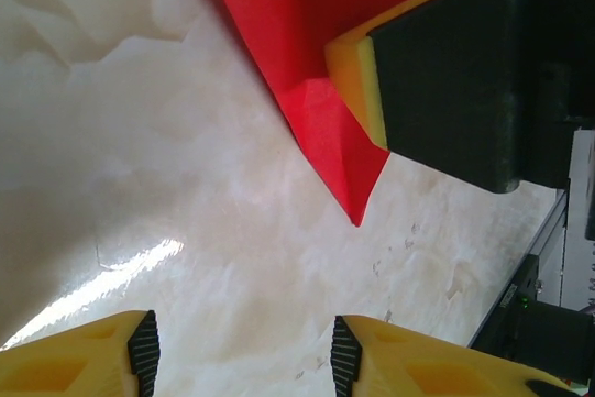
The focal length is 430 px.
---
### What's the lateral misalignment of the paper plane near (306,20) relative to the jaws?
1.9 cm to the right

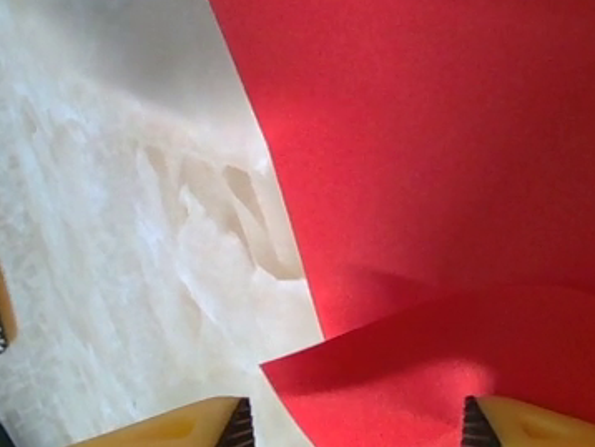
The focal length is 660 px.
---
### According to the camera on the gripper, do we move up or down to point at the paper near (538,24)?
Up

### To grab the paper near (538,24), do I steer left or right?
Right

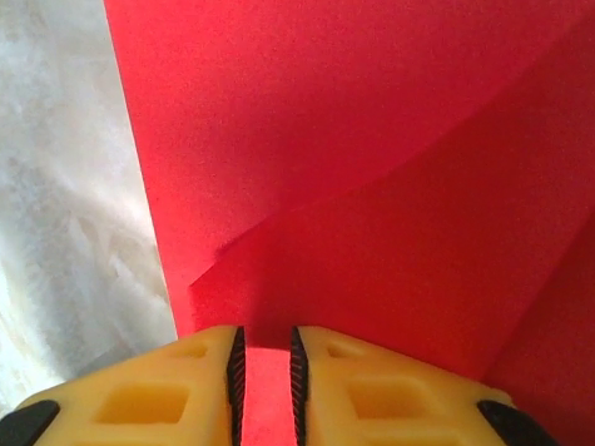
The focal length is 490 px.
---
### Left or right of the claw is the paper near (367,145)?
Right

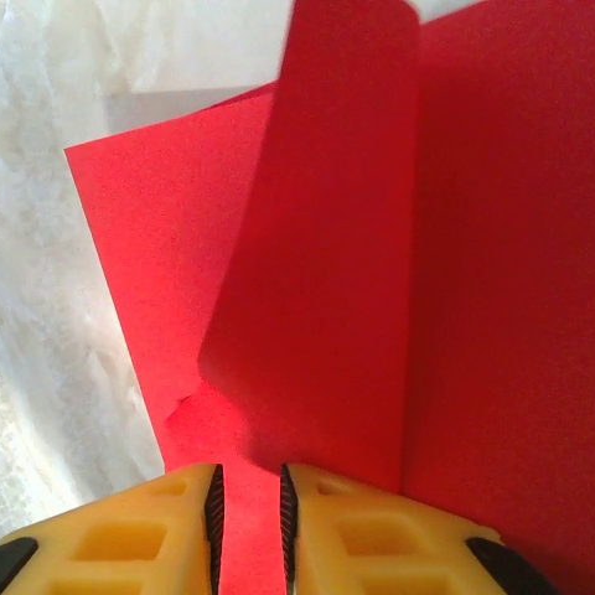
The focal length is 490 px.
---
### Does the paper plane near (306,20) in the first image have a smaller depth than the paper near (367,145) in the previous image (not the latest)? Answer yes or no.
No

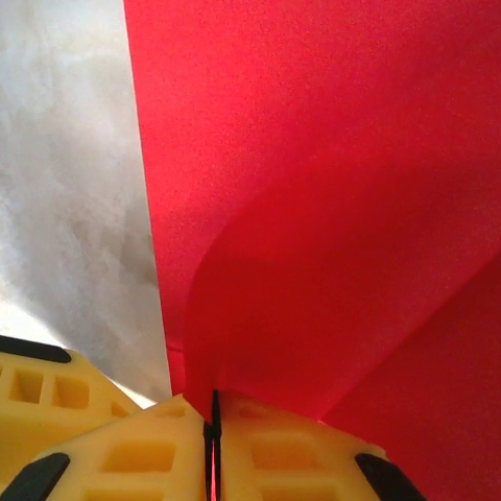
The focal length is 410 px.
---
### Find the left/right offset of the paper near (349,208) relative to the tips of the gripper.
2.4 cm to the right

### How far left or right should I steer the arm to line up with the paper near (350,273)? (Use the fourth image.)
1.4 cm to the right

